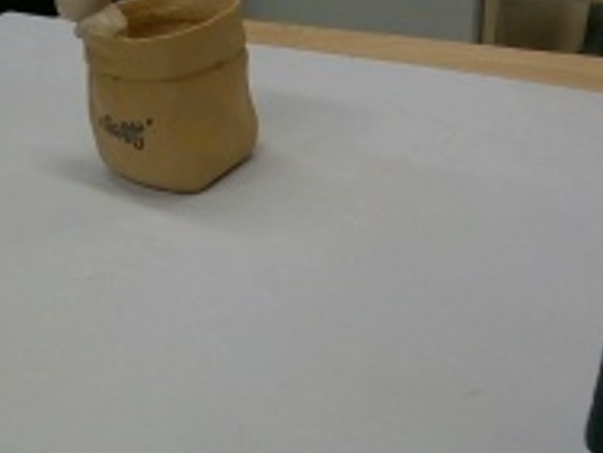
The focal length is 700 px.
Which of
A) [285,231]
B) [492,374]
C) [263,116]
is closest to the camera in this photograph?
[492,374]

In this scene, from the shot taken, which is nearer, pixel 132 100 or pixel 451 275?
pixel 451 275

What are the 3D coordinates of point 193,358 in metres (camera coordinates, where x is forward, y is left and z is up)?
(0.235, 0.038, -0.046)

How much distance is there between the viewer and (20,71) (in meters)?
0.52

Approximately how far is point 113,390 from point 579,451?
0.456 ft

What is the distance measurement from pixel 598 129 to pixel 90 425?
0.27 meters

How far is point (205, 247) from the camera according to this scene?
0.29 metres

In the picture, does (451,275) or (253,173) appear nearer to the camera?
(451,275)

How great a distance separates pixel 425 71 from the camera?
1.413ft

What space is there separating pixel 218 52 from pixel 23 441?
18.3cm

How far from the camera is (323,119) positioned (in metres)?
0.39

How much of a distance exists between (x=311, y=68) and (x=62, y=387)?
0.945 feet

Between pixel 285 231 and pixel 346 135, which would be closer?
pixel 285 231

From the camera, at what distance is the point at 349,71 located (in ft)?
1.45

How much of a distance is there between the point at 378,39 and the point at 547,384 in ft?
1.15

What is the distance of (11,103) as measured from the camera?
46.2cm

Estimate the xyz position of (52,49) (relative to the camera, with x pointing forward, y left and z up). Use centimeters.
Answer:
(55.5, 20.5, 14.7)

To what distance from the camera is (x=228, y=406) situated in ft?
0.71

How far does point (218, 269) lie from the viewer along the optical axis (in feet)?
0.91

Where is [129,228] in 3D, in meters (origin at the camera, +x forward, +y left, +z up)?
(0.311, 0.079, -0.001)

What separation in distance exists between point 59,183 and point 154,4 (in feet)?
0.34

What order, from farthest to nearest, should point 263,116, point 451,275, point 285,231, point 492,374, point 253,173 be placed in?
point 263,116 > point 253,173 > point 285,231 > point 451,275 > point 492,374

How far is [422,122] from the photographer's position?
37.3cm
